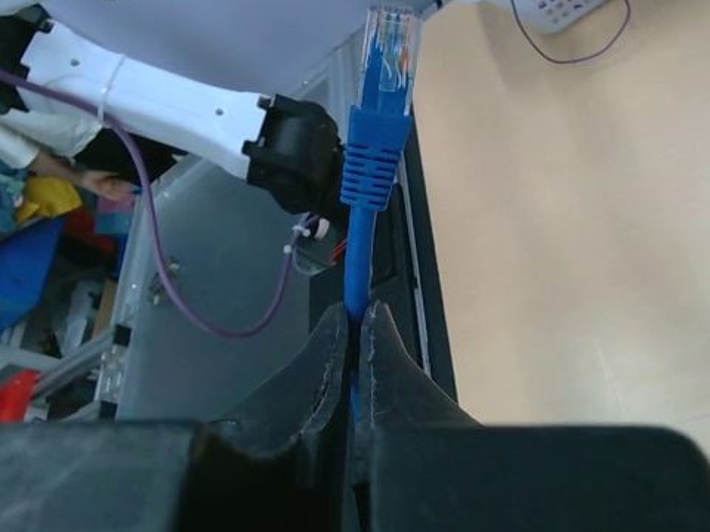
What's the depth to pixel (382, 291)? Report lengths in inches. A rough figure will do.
21

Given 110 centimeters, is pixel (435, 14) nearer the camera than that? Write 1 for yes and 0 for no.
1

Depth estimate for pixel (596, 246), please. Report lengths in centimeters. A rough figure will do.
41

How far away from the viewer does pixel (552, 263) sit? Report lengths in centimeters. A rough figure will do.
43

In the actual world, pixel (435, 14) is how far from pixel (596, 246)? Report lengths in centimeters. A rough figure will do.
38

